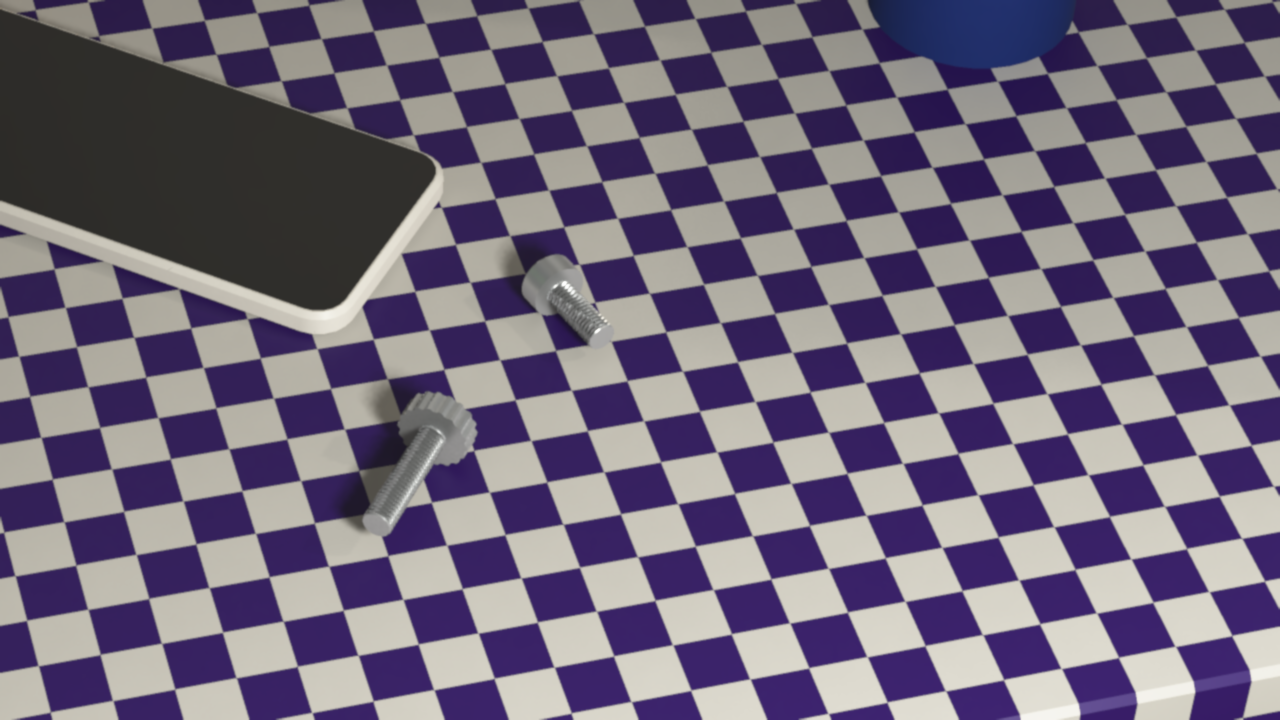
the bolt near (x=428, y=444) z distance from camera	106 cm
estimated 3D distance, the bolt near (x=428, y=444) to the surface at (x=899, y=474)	12 cm
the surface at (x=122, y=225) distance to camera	112 cm
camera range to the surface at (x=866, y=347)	112 cm
